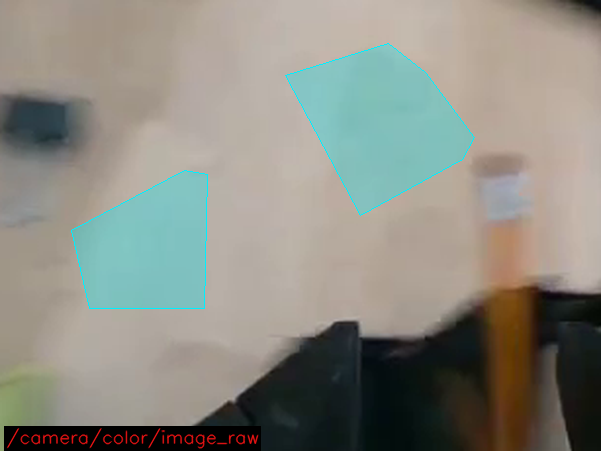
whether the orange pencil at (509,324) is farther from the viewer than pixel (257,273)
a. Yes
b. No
b
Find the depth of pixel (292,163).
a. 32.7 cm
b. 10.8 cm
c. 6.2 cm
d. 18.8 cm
a
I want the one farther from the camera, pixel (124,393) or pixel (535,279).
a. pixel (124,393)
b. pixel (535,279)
b
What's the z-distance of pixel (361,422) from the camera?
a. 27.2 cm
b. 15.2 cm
a
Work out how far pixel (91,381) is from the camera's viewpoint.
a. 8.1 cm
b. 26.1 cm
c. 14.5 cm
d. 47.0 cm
b
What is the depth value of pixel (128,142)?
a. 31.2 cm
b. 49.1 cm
a
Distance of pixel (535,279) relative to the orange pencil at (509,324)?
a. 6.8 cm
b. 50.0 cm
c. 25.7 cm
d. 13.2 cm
d
